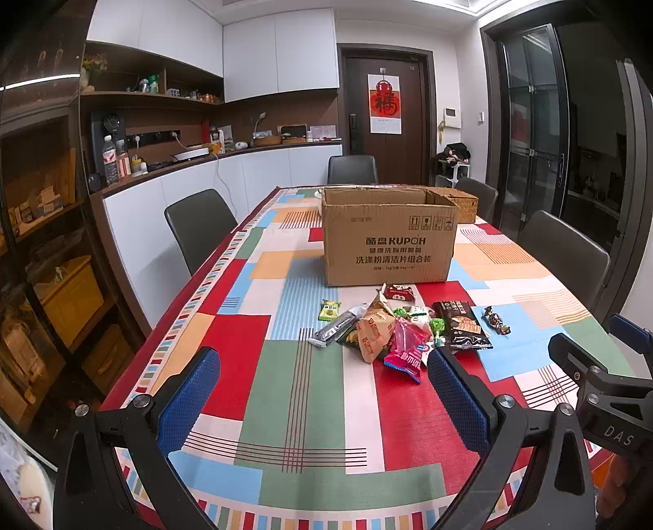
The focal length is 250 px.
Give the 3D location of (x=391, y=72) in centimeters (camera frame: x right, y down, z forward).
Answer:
(68.6, -206.8, 183.6)

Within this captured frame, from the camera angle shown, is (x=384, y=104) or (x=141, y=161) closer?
(x=141, y=161)

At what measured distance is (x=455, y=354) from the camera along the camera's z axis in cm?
28.8

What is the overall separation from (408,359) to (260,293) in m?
0.28

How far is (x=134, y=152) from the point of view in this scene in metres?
1.09

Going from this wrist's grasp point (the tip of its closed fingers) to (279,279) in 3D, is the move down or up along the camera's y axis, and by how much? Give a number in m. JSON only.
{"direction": "up", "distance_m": 0.032}

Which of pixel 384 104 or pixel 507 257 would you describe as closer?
pixel 507 257

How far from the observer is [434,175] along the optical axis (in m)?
2.22

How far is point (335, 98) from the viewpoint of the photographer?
1.89m

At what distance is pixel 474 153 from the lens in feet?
5.84

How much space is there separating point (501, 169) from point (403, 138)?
1.08m

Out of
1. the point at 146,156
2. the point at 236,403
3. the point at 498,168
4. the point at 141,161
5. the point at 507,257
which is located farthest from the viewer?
the point at 498,168

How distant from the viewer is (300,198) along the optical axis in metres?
1.05

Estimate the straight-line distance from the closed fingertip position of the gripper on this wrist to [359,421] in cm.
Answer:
15.4

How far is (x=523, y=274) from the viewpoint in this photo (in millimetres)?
439

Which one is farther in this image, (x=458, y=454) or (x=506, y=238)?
(x=506, y=238)

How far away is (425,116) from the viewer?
201.5 centimetres

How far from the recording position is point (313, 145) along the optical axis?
1.90m

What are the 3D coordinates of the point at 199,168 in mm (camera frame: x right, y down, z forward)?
(-753, -658, 1286)

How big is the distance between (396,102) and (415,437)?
2.73 meters

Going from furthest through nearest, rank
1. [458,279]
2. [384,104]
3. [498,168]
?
1. [384,104]
2. [498,168]
3. [458,279]

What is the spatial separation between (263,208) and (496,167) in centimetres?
187.1

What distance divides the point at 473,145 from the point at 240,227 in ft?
7.18

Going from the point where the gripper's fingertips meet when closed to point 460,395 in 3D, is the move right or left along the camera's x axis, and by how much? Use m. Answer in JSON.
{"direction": "right", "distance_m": 0.051}

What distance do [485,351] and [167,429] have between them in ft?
1.17

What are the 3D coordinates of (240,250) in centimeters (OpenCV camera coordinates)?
(-20.4, -6.6, 59.4)

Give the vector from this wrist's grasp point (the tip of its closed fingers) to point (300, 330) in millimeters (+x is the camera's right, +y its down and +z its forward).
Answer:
(-33, 41, 223)
